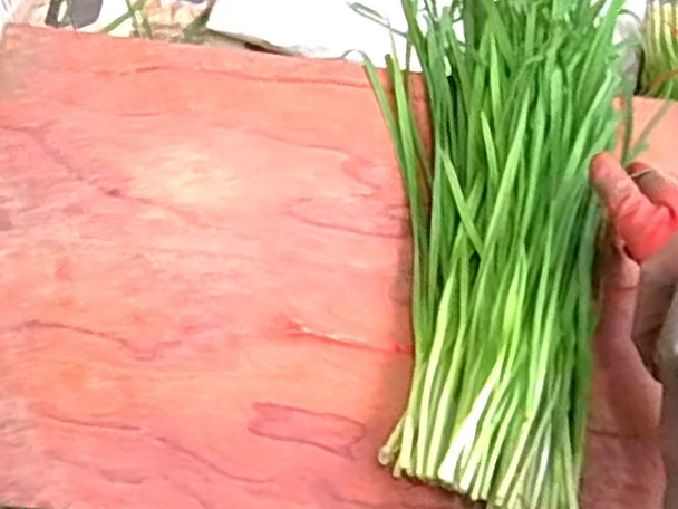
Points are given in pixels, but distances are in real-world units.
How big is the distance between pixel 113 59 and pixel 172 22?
1.573 feet

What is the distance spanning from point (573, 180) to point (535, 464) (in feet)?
0.66

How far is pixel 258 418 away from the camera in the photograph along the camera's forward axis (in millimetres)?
548

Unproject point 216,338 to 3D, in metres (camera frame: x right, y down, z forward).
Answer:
(-0.087, 0.060, 0.564)

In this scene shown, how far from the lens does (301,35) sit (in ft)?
3.60

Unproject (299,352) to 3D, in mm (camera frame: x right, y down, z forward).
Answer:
(-29, 69, 570)

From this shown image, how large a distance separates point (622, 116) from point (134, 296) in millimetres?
435

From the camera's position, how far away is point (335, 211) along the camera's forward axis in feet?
2.05

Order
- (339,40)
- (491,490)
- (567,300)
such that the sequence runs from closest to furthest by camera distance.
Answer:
(491,490)
(567,300)
(339,40)

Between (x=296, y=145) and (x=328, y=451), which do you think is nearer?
(x=328, y=451)

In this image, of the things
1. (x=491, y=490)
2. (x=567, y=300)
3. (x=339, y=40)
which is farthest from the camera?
(x=339, y=40)

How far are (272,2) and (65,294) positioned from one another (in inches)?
27.26

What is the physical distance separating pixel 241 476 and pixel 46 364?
155 mm

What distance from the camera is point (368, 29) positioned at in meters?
1.12

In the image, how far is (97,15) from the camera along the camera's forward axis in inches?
42.56

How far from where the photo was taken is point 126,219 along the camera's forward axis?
589mm

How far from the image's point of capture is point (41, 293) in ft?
1.82

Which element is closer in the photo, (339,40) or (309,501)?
(309,501)

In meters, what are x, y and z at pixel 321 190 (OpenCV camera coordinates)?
(-0.014, -0.050, 0.633)

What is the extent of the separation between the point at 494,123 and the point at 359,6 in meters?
0.60

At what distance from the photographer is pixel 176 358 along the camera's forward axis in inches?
21.77

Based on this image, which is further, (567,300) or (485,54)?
(485,54)

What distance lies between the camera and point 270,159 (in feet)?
2.08
